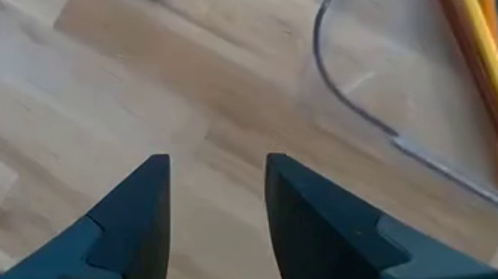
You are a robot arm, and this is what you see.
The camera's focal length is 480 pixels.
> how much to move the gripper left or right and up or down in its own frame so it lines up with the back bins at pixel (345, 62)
9 cm to the right and 3 cm down.
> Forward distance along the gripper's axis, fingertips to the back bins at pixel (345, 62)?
18 cm.
